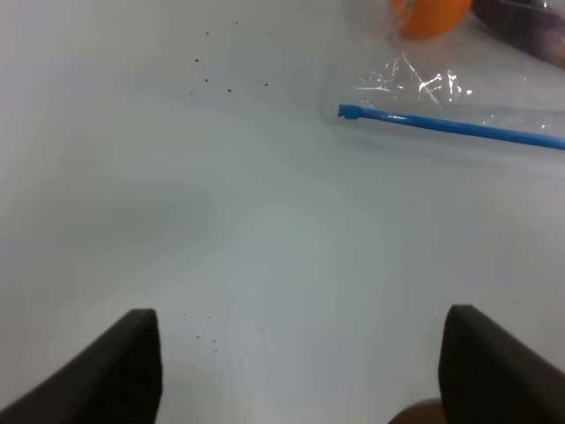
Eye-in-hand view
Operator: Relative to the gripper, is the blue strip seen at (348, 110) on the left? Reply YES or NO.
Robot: NO.
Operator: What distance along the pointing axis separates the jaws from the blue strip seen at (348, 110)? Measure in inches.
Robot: 14.7
